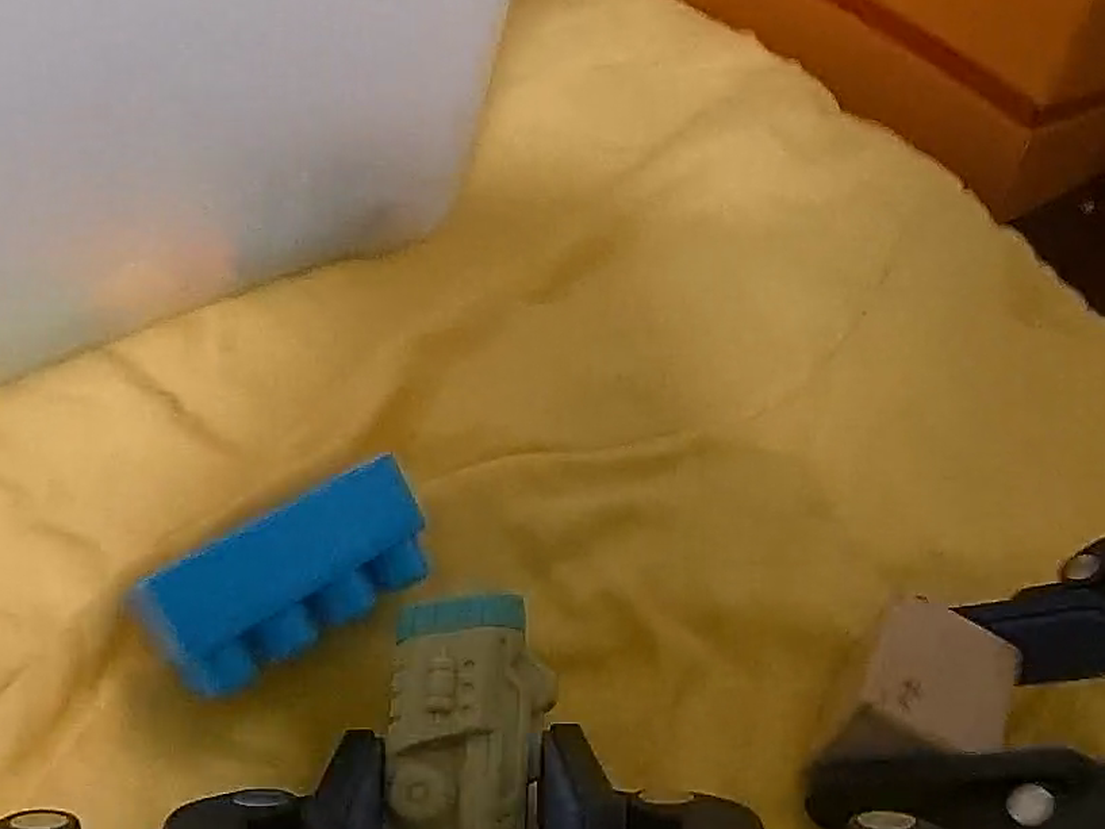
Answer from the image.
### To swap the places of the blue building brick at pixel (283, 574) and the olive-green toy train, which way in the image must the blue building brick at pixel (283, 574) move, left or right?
right

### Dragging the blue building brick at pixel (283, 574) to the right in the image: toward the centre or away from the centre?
toward the centre

